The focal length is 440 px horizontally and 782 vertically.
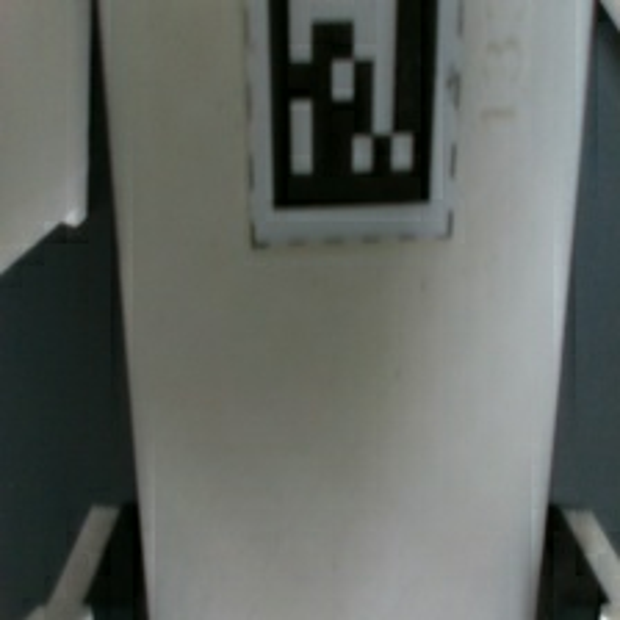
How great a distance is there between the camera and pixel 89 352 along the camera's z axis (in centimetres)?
13.9

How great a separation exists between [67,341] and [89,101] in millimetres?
44

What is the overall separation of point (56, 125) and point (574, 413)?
0.17 m

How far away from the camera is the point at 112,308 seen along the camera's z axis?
136mm

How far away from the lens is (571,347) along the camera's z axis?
14.2cm

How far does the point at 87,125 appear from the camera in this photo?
0.410 ft

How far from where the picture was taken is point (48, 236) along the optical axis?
132mm

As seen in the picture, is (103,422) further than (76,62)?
Yes

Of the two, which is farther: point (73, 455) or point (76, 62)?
point (73, 455)

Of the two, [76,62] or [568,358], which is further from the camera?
[568,358]

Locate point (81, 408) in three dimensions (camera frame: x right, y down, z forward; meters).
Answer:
(-0.075, 0.019, 0.142)

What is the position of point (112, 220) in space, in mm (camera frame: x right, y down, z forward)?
(-60, -14, 131)

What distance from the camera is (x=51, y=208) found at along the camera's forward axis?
0.13 metres

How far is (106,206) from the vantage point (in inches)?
5.13

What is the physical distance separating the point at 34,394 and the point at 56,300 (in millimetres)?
21

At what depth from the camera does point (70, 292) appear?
135mm

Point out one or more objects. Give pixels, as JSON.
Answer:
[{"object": "flat white panel", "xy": [333, 388]}]
